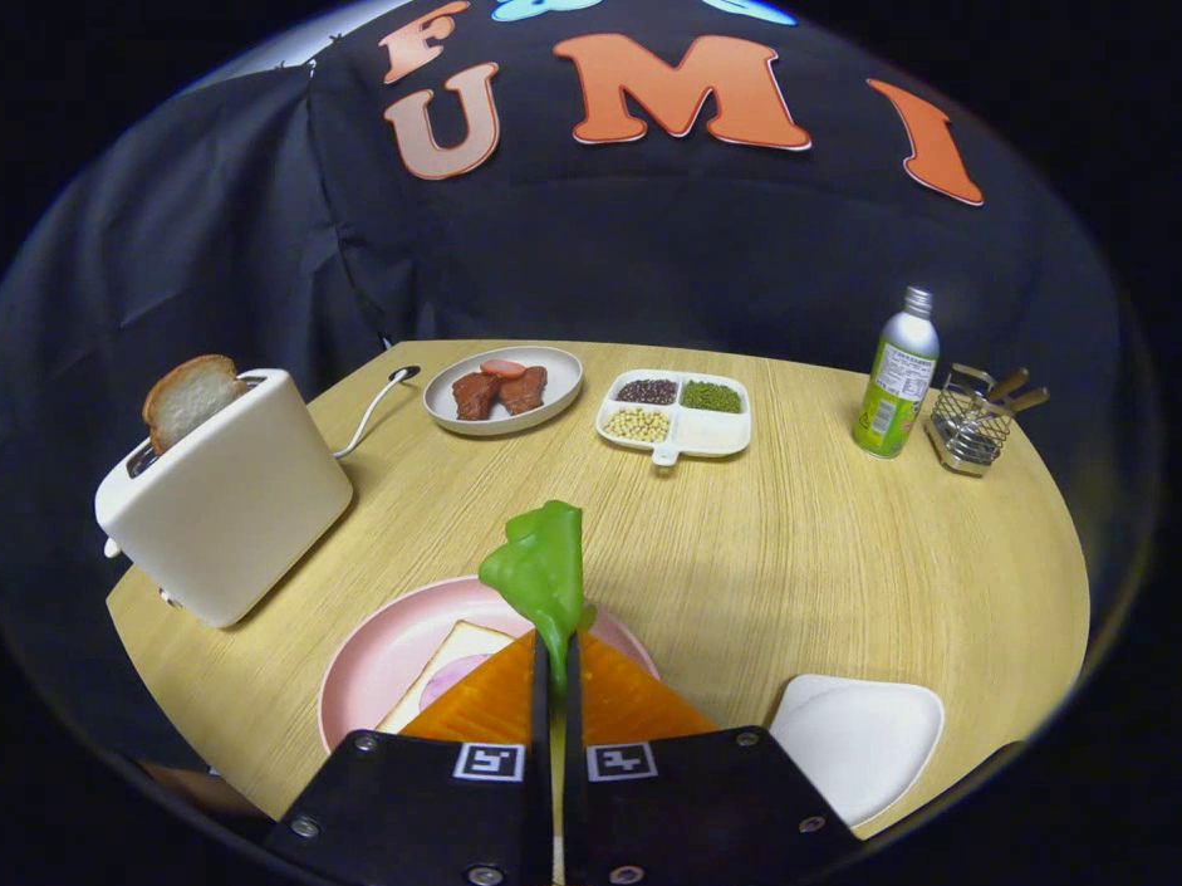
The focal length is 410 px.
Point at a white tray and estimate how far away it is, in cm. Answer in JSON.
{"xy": [706, 435], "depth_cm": 37.5}
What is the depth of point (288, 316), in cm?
81.4
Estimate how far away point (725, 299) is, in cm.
56.3
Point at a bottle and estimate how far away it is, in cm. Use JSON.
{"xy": [896, 416], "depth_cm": 29.0}
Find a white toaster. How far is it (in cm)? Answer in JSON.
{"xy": [215, 510], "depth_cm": 22.8}
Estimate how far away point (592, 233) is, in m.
0.588
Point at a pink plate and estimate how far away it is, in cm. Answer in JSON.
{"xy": [382, 655], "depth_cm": 22.7}
